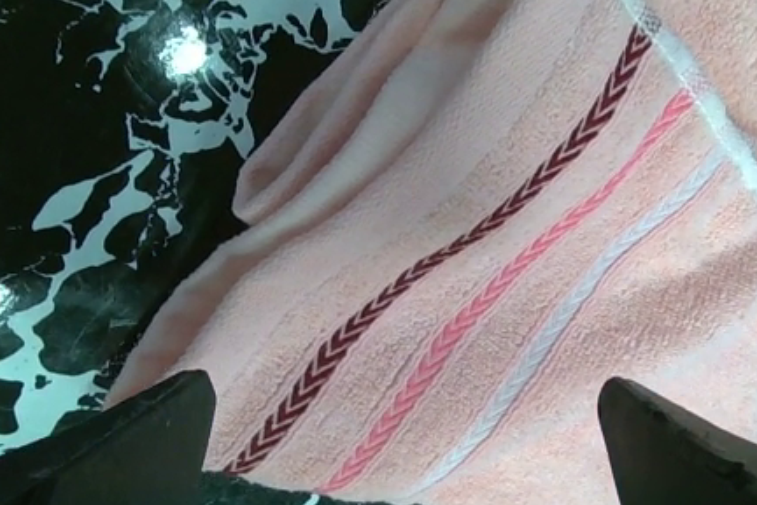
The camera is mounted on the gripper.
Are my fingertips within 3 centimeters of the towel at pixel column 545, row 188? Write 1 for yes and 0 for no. 0
